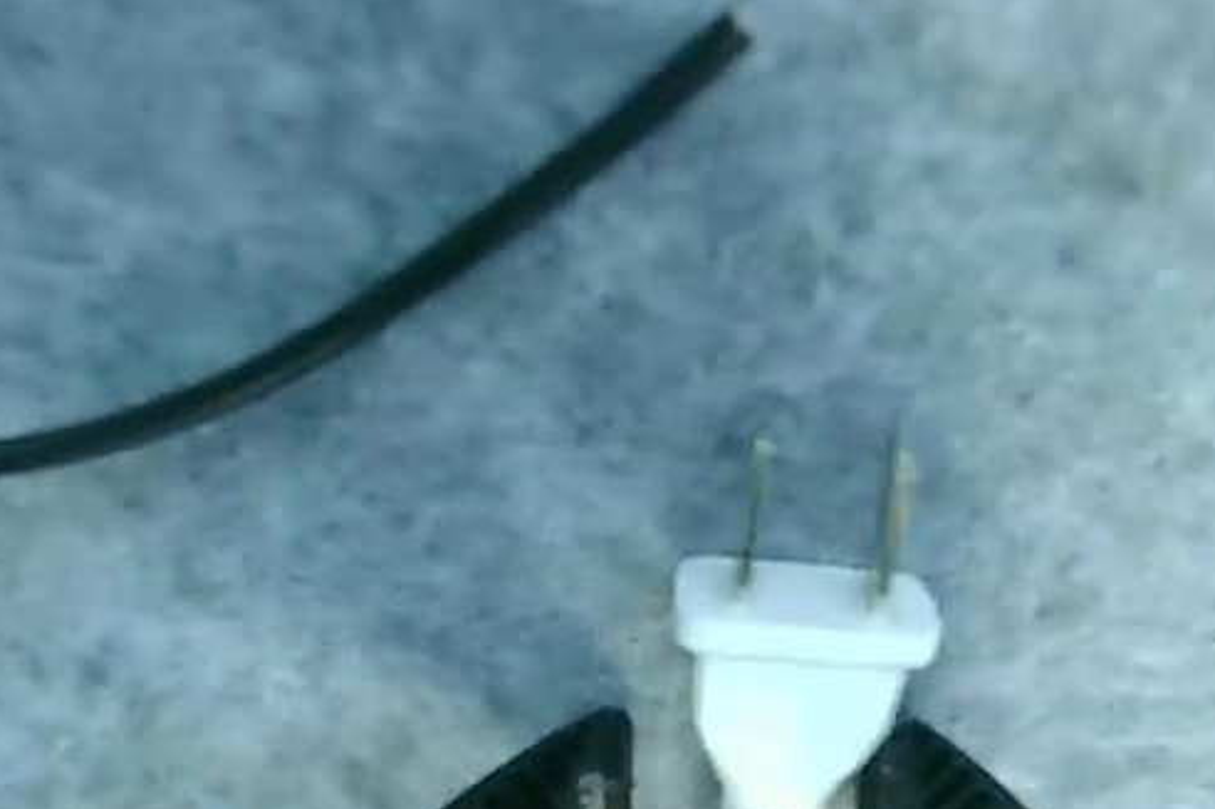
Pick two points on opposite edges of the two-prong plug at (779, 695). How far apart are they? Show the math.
True size ≈ 2.0 cm
Endpoints: (695, 707), (905, 679)
Size in the image = √((905 - 695)² + (707 - 679)²) = 212 px
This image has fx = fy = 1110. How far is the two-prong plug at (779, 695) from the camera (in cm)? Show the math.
Distance from the camera = focal length · true size / size in the image = 1110 · 2.0 / 212 = 10.5 cm
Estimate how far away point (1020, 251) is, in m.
0.094
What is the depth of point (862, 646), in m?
0.100
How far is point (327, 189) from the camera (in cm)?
9.3
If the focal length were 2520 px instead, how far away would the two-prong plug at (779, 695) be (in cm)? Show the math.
Distance from the camera = focal length · true size / size in the image = 2520 · 2.0 / 212 = 23.8 cm
